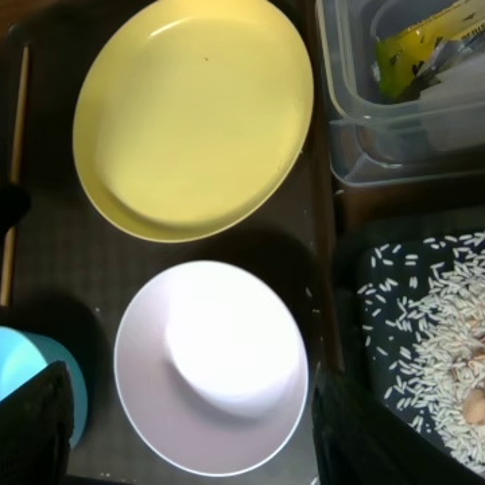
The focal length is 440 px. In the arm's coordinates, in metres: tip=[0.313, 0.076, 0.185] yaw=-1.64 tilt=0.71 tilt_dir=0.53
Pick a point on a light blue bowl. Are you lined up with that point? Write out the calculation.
Light blue bowl: at (4, 354)
Spot straight below the gripper: (325, 340)
Gap right in the image ≈ -0.249 m
Gap up in the image ≈ -0.021 m
Image right, in the arm's axes = (cos(yaw), sin(yaw)) = (cos(-1.64), sin(-1.64)) = (-0.069, -0.998)
Image up, in the arm's axes = (-sin(yaw), cos(yaw)) = (0.998, -0.069)
Move = gap right * image right + gap up * image up = -0.249 * (-0.069, -0.998) + (-0.021) * (0.998, -0.069) = (-0.004, 0.250) m
Goal = tip + move = (0.313, 0.076) + (-0.004, 0.250) = (0.309, 0.326) m
Length of the move = sqrt((-0.004)^2 + 0.250^2) = 0.250 m
Lined up (within 0.02 m)? 0.250 >= 0.02, so no
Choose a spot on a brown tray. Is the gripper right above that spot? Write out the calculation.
Brown tray: at (85, 264)
Spot straight below the gripper: (325, 340)
Gap right in the image ≈ -0.184 m
Gap up in the image ≈ 0.051 m
Image right, in the arm's axes = (cos(yaw), sin(yaw)) = (cos(-1.64), sin(-1.64)) = (-0.069, -0.998)
Image up, in the arm's axes = (-sin(yaw), cos(yaw)) = (0.998, -0.069)
Move = gap right * image right + gap up * image up = -0.184 * (-0.069, -0.998) + 0.051 * (0.998, -0.069) = (0.064, 0.180) m
Goal = tip + move = (0.313, 0.076) + (0.064, 0.180) = (0.377, 0.256) m
Length of the move = sqrt(0.064^2 + 0.180^2) = 0.191 m
Lined up (within 0.02 m)? 0.191 >= 0.02, so no
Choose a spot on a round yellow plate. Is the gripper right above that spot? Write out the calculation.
Round yellow plate: at (193, 115)
Spot straight below the gripper: (325, 340)
Gap right in the image ≈ -0.088 m
Gap up in the image ≈ 0.158 m
Image right, in the arm's axes = (cos(yaw), sin(yaw)) = (cos(-1.64), sin(-1.64)) = (-0.069, -0.998)
Image up, in the arm's axes = (-sin(yaw), cos(yaw)) = (0.998, -0.069)
Move = gap right * image right + gap up * image up = -0.088 * (-0.069, -0.998) + 0.158 * (0.998, -0.069) = (0.164, 0.077) m
Goal = tip + move = (0.313, 0.076) + (0.164, 0.077) = (0.477, 0.153) m
Length of the move = sqrt(0.164^2 + 0.077^2) = 0.181 m
Lined up (within 0.02 m)? 0.181 >= 0.02, so no
